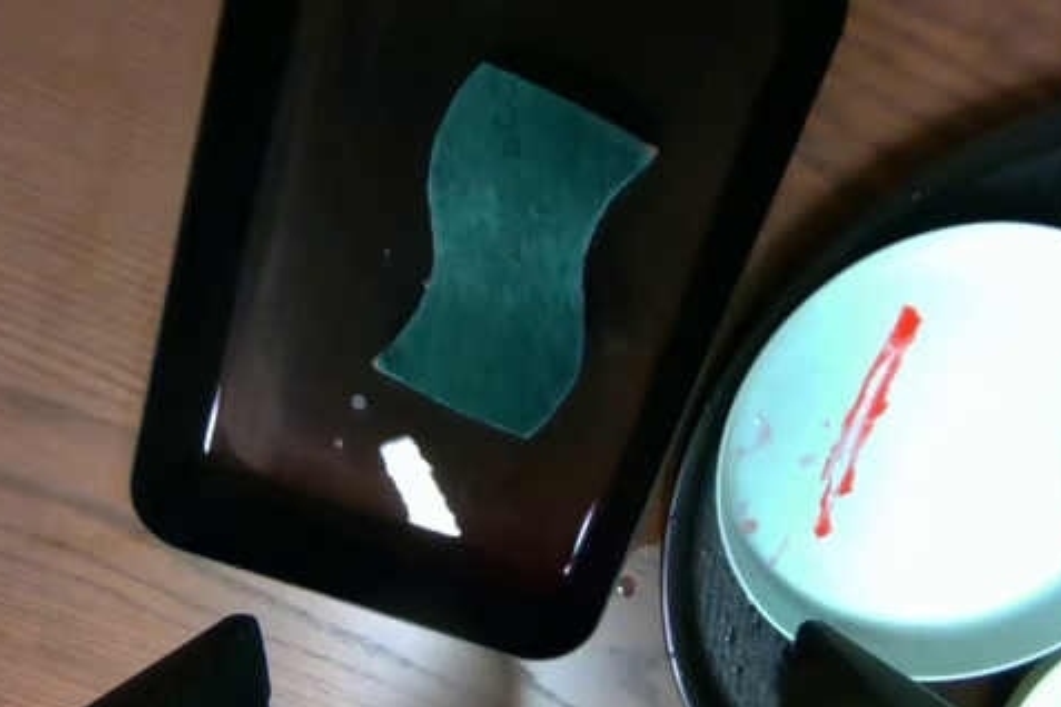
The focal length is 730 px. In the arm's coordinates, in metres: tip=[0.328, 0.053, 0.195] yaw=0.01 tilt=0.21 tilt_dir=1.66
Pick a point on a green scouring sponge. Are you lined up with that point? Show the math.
Green scouring sponge: at (537, 163)
Going straight down, the gripper lands at: (531, 378)
Error right in the image: about 0.002 m
Error up in the image: about 0.075 m
Image right, in the arm's axes = (cos(yaw), sin(yaw)) = (cos(0.01), sin(0.01)) = (1.000, 0.010)
Image up, in the arm's axes = (-sin(yaw), cos(yaw)) = (-0.010, 1.000)
Move = error right * image right + error up * image up = 0.002 * (1.000, 0.010) + 0.075 * (-0.010, 1.000) = (0.001, 0.075) m
Target = tip + move = (0.328, 0.053) + (0.001, 0.075) = (0.329, 0.128) m
Length of the move = sqrt(0.001^2 + 0.075^2) = 0.075 m
Lined up (within 0.02 m)? 0.075 >= 0.02, so no
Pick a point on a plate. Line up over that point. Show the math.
Plate: at (977, 379)
Going straight down, the gripper lands at: (531, 378)
Error right in the image: about 0.176 m
Error up in the image: about -0.002 m
Image right, in the arm's axes = (cos(yaw), sin(yaw)) = (cos(0.01), sin(0.01)) = (1.000, 0.010)
Image up, in the arm's axes = (-sin(yaw), cos(yaw)) = (-0.010, 1.000)
Move = error right * image right + error up * image up = 0.176 * (1.000, 0.010) + (-0.002) * (-0.010, 1.000) = (0.176, 0.000) m
Target = tip + move = (0.328, 0.053) + (0.176, 0.000) = (0.504, 0.053) m
Length of the move = sqrt(0.176^2 + 0.000^2) = 0.176 m
Already lined up (within 0.02 m)? 0.176 >= 0.02, so no
